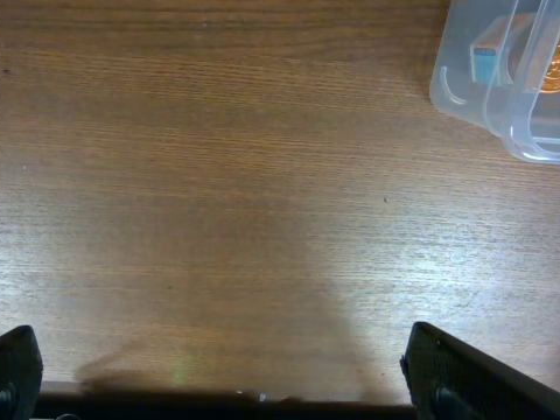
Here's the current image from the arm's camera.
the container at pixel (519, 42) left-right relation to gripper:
right
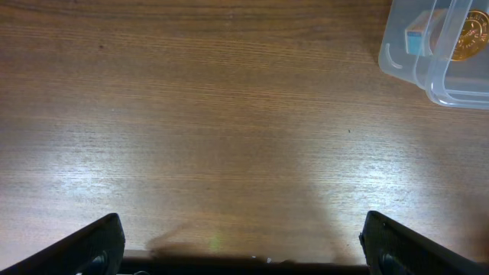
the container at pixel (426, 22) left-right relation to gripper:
right
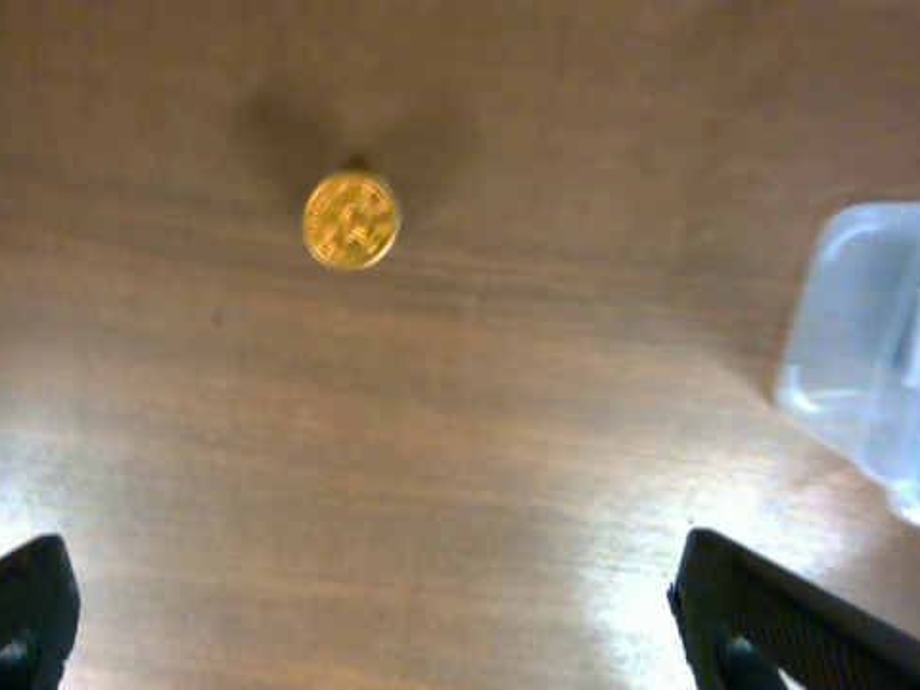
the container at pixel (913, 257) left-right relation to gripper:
right
